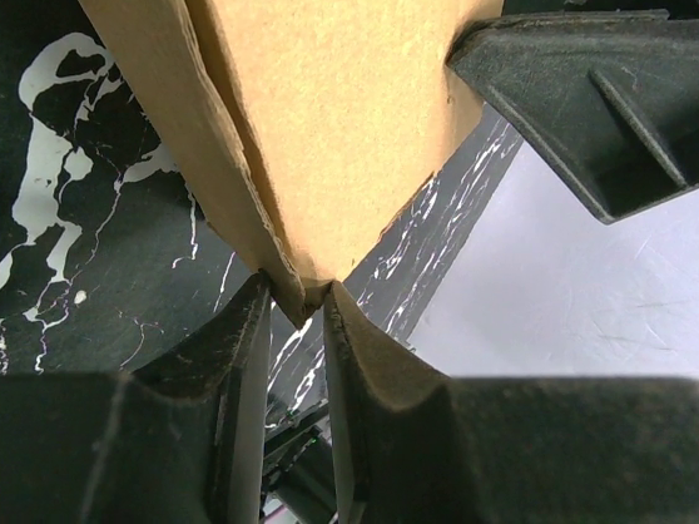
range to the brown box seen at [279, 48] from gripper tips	8.6 centimeters
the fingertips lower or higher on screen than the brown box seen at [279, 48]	lower
